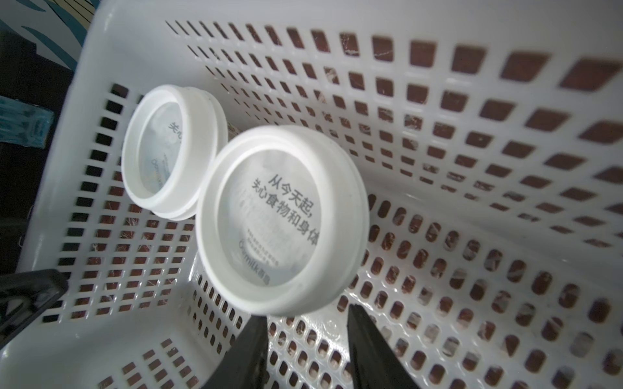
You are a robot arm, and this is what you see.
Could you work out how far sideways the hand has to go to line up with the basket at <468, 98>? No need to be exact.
right by 5 cm
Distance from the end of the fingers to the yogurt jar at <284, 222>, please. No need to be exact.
4 cm
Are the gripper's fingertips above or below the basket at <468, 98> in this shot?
below
